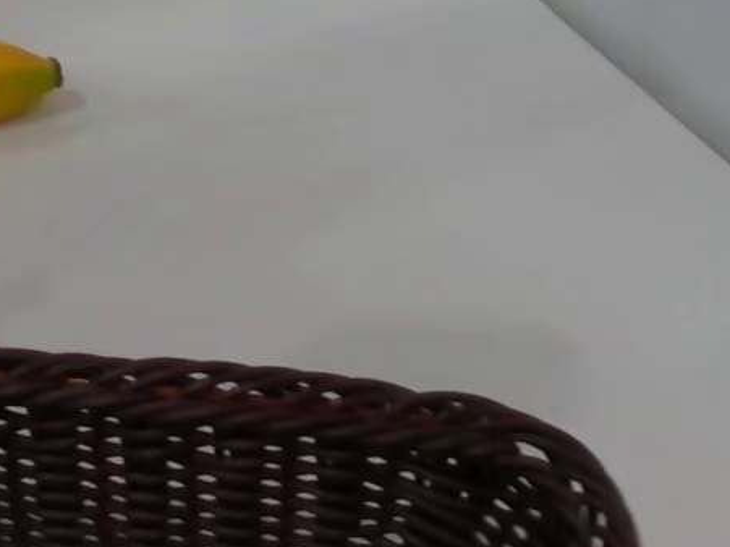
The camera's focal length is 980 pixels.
<question>the surface at (130, 154) further than 0.3 m from cam
A) Yes
B) No</question>
<answer>A</answer>
<question>Quick one: depth of the surface at (494, 173)?
A) 0.435 m
B) 0.660 m
C) 1.522 m
D) 1.002 m</question>
<answer>A</answer>
<question>What is the depth value of the surface at (386, 172)?
A) 0.756 m
B) 2.239 m
C) 0.439 m
D) 1.301 m</question>
<answer>C</answer>
<question>Need depth of the surface at (654, 245) from the camera.
A) 0.244 m
B) 0.417 m</question>
<answer>B</answer>
<question>Checking: how far is the surface at (565, 277) from my camera right now?
A) 0.582 m
B) 0.838 m
C) 0.404 m
D) 1.207 m</question>
<answer>C</answer>
